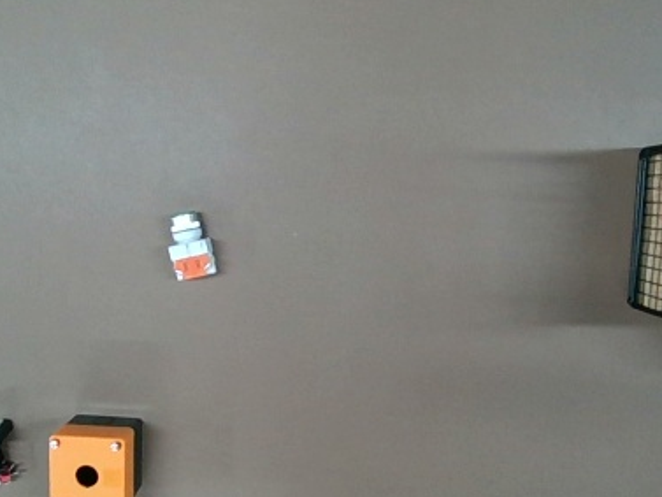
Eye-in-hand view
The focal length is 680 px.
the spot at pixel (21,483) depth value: 27.2 inches
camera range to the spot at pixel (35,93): 26.1 inches
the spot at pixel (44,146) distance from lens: 26.2 inches
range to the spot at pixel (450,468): 27.3 inches
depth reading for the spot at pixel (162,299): 26.7 inches
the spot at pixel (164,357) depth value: 26.9 inches
